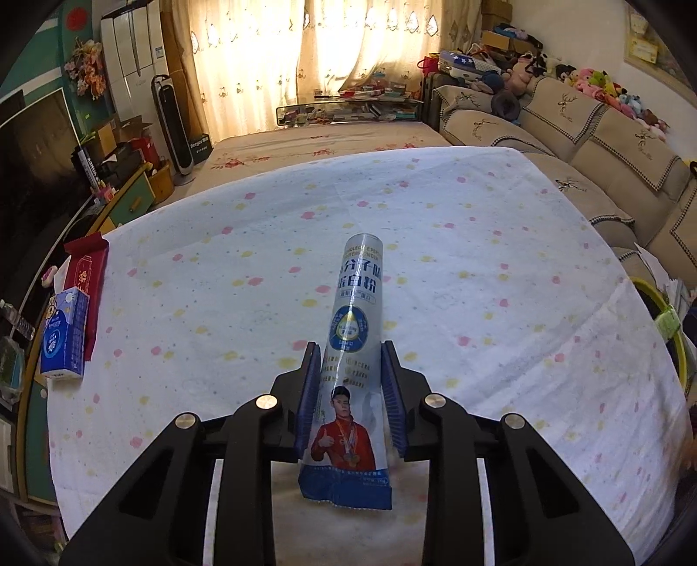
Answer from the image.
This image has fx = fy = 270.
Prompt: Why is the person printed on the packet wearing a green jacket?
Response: The jacket of the person printed on the packet is red, not green.

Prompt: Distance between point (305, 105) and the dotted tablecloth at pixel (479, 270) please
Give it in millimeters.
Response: approx. 2368 mm

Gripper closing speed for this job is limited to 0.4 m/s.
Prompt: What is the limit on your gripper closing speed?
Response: 0.4 m/s

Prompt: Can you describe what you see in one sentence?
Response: My gripper's two black jaws are on either side of a long printed packet lying on a spotted white cloth, in a living room with a sofa, stuffed toys and a curtained window.

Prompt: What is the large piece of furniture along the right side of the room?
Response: A beige sofa

